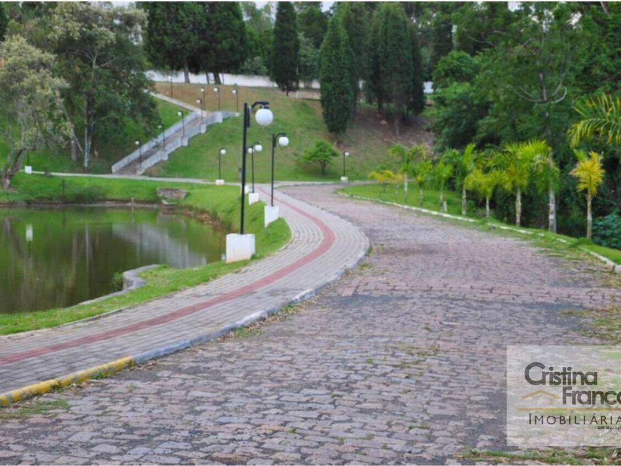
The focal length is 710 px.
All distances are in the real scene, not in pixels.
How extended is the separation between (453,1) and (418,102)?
3437cm

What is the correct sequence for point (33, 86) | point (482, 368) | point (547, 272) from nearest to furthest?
point (482, 368) < point (547, 272) < point (33, 86)

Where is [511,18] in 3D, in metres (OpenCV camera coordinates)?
(8.55, -9.13, 30.32)

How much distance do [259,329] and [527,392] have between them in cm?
365

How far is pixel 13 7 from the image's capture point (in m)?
68.2

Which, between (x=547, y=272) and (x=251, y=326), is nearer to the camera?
(x=251, y=326)

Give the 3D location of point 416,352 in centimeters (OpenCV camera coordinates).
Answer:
(107, 121, 722)

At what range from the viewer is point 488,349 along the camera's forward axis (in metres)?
7.38

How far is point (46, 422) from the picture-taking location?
204 inches

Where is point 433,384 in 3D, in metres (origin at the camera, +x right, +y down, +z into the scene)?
(1.05, 1.30, 6.10)

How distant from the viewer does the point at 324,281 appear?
11.7 metres

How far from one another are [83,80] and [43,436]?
50.3m

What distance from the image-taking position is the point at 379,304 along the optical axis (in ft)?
32.7

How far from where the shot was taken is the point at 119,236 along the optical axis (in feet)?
92.7

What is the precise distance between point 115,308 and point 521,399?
6.95 metres

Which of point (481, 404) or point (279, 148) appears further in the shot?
point (279, 148)

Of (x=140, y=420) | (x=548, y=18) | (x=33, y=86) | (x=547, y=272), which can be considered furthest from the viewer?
(x=33, y=86)

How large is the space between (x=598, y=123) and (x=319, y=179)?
46116 mm

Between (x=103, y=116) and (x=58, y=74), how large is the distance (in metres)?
4.73

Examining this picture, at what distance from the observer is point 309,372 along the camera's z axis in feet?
21.3

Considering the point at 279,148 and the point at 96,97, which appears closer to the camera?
the point at 96,97

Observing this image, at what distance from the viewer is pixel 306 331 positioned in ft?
27.8

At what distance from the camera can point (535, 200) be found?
31.0m
